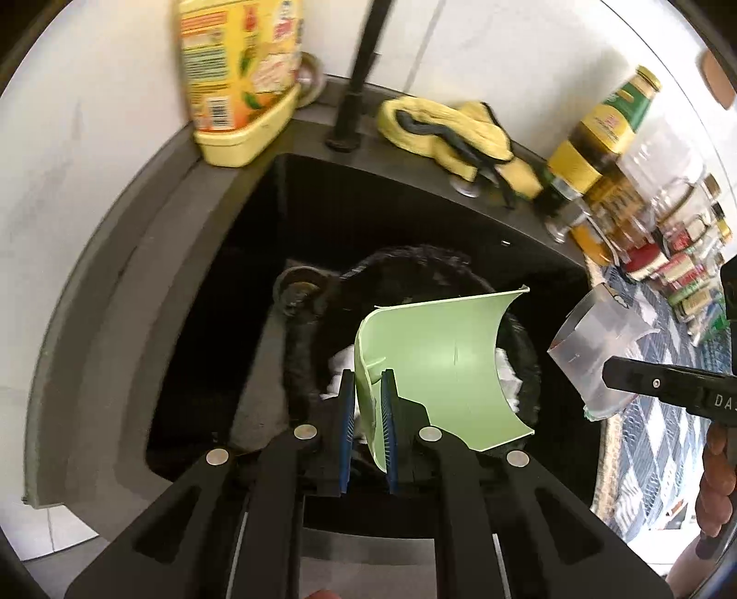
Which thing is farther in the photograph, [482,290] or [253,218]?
[482,290]

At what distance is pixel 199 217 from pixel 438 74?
1.034 feet

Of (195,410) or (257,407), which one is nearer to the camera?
(195,410)

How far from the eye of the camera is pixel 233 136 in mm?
188

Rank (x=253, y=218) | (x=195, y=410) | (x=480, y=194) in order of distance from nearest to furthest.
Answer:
(x=195, y=410), (x=253, y=218), (x=480, y=194)

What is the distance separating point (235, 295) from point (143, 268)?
9.5 centimetres

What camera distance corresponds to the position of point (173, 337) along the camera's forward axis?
0.524 ft

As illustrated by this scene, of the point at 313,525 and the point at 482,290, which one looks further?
the point at 482,290

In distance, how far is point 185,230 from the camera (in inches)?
7.51

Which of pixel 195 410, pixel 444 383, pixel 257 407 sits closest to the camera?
pixel 444 383

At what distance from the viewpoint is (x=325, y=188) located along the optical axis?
11.17 inches

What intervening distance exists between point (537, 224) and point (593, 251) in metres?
0.102

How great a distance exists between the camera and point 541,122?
0.271 meters

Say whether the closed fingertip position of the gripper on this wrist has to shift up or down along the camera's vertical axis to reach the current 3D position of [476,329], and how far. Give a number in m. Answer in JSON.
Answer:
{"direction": "up", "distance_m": 0.024}

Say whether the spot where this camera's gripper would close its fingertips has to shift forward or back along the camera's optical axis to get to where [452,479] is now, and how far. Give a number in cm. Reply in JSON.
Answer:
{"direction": "back", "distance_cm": 7.1}

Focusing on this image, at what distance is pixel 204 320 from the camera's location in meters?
0.196

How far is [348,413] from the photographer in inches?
3.57

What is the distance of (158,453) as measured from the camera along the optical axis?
137 mm

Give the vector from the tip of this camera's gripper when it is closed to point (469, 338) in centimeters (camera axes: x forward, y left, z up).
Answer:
(0.1, -4.9, 2.0)

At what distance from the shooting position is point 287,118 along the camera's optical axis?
0.256m

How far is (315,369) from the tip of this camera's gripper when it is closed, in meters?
0.109

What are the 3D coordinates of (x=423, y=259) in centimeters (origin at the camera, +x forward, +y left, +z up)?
(30.4, -5.8, 5.3)

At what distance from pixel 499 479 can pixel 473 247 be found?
0.970 feet

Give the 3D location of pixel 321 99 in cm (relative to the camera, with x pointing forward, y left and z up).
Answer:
(29.5, 6.3, 27.2)

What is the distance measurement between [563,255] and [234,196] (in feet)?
1.220

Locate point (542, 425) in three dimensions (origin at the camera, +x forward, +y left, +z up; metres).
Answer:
(0.301, -0.227, -0.154)

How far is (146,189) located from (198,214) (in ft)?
0.181
